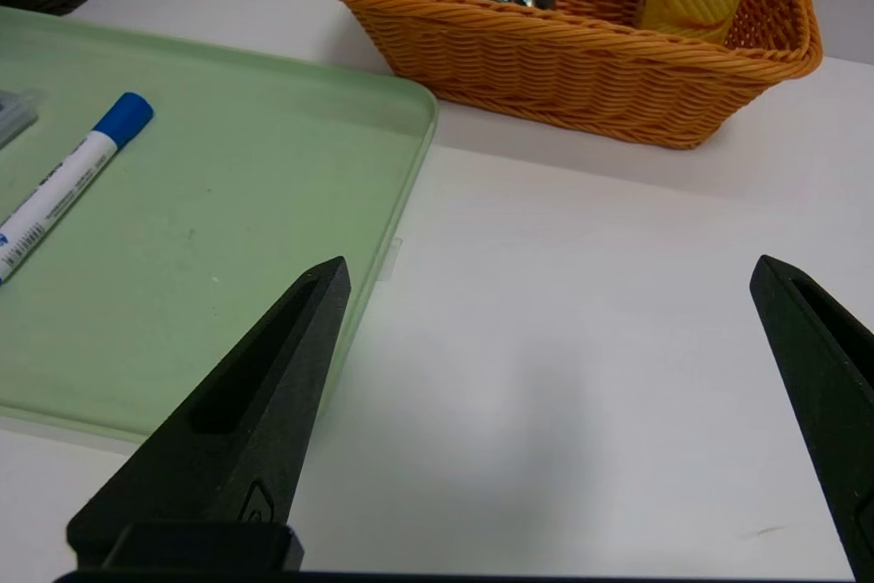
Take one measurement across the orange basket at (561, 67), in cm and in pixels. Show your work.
Actual size ≈ 25.2 cm
Opposite edges: (395, 73), (807, 73)
Apparent size = 807 − 395 = 412 px
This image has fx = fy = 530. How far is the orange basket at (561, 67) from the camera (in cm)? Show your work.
Distance = focal length × actual size ÷ apparent size = 530 × 25.2 ÷ 412 = 32.4 cm
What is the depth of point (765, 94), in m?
0.42
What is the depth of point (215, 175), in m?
0.31
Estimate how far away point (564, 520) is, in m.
0.22
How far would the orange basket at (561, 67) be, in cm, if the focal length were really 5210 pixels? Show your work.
Distance = focal length × actual size ÷ apparent size = 5210 × 25.2 ÷ 412 = 318.7 cm
